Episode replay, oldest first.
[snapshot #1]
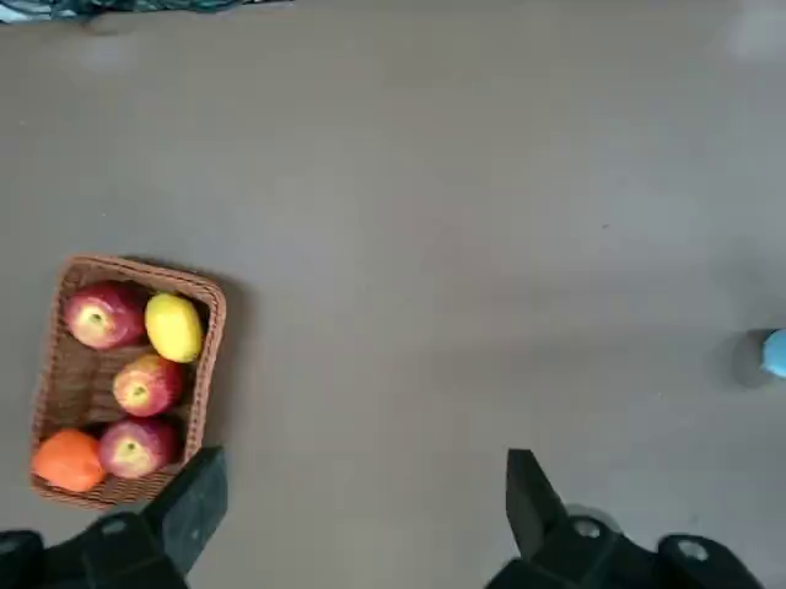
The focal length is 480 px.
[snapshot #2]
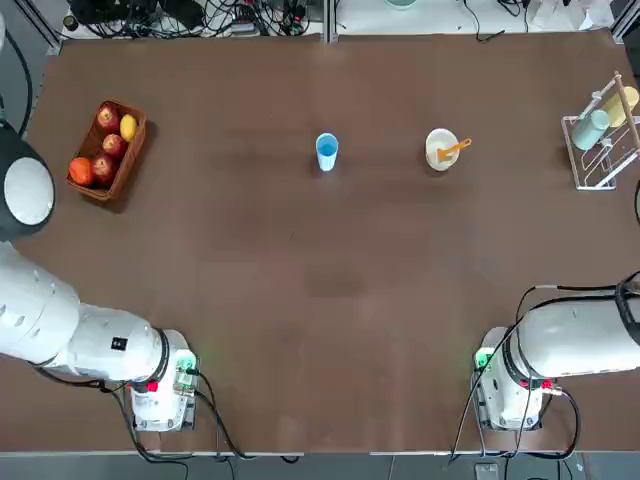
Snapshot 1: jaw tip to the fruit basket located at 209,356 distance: 17 in
